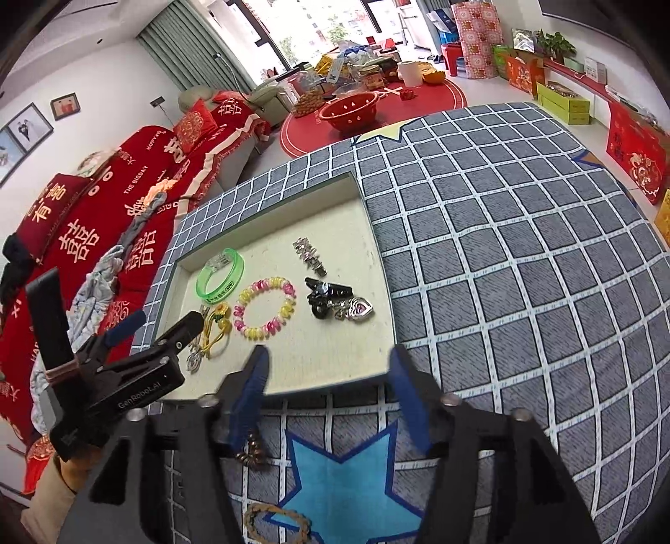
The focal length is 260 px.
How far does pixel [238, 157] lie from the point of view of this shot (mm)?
approximately 1593mm
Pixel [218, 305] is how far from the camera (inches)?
approximately 11.2in
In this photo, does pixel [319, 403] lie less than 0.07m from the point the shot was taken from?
no
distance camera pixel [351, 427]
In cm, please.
approximately 16.1cm
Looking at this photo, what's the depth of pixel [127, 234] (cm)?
approximately 107.8cm
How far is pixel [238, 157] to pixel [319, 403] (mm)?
approximately 1846mm
